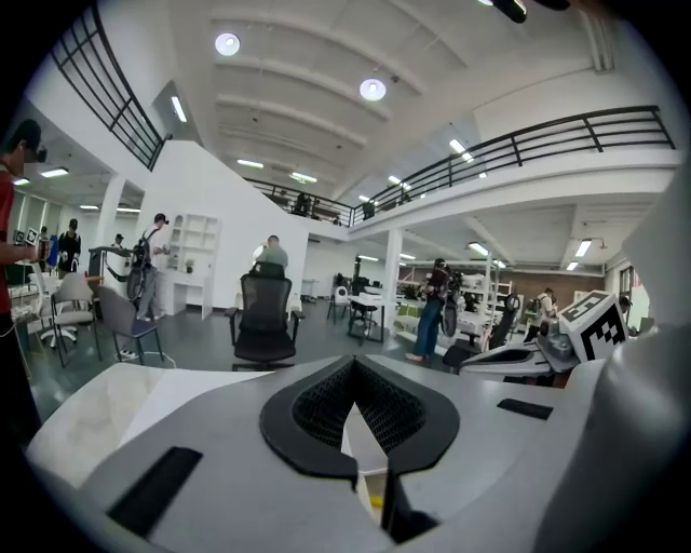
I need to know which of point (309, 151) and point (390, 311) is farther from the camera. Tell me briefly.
Point (309, 151) is more distant.

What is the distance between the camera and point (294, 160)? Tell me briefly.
I'd say 5.86 metres.

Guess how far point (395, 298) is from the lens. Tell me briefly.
It's roughly 3.61 metres from the lens.

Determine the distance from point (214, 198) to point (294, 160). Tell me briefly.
4.70 metres or so.

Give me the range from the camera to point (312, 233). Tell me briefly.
Roughly 5.03 metres from the viewpoint.

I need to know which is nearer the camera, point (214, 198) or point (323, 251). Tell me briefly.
Looks like point (214, 198).

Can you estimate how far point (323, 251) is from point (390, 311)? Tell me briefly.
The distance is about 3.35 metres.

